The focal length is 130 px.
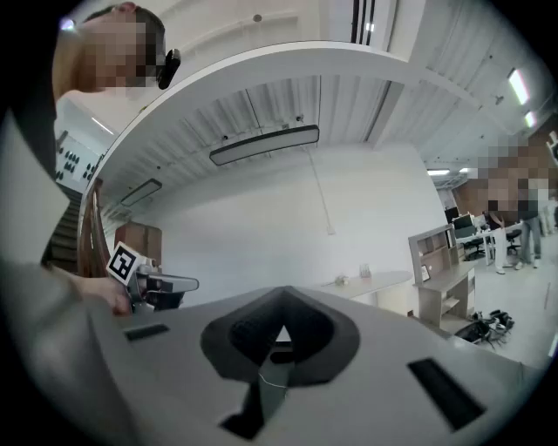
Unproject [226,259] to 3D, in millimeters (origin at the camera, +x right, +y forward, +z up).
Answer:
(-751, 1647, -484)

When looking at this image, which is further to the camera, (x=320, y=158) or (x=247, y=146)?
(x=320, y=158)

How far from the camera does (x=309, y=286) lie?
143.8cm

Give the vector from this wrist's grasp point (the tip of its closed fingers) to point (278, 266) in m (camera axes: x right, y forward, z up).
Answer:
(-0.041, 1.435, -0.468)

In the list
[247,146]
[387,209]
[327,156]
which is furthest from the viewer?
[327,156]

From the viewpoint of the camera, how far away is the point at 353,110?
1.283 meters

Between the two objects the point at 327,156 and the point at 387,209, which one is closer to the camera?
the point at 387,209

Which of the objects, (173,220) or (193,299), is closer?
(193,299)

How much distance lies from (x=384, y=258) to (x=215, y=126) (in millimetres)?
2642

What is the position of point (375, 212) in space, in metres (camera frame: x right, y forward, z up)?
(1.222, 1.528, 0.132)

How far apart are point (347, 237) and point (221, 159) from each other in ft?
5.756

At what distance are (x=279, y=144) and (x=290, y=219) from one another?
90.2 cm

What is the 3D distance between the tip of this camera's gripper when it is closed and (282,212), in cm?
159.8

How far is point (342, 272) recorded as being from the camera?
1425mm

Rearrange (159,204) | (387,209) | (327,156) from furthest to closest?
(159,204) > (327,156) > (387,209)

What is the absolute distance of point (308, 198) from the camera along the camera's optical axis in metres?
1.699

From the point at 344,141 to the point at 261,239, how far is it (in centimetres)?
200.6

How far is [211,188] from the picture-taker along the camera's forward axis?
1.963 metres

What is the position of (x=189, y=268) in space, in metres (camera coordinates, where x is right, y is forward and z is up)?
(-1.398, 1.686, -0.690)

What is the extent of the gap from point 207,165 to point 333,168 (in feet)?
6.364

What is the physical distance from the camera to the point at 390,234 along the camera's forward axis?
143.2 centimetres

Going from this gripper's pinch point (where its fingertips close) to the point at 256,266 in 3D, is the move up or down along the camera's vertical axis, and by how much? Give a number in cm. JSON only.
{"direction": "down", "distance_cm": 49.5}

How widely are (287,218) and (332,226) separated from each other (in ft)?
1.889

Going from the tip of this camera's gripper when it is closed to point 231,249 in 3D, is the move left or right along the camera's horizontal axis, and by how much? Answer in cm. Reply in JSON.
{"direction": "left", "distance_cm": 67.3}

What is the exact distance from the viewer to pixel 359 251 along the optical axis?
57.10 inches

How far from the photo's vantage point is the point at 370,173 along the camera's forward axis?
1665 millimetres

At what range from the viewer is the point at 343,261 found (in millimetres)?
1451
